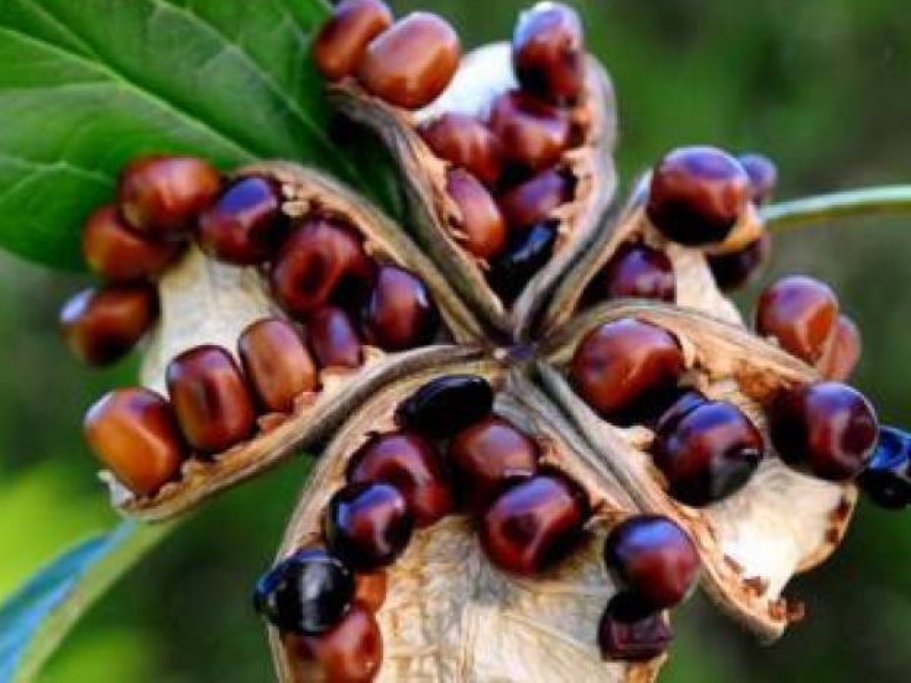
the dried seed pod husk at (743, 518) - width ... 1.5 cm.
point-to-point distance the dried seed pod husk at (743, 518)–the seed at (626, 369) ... 1.3 cm.
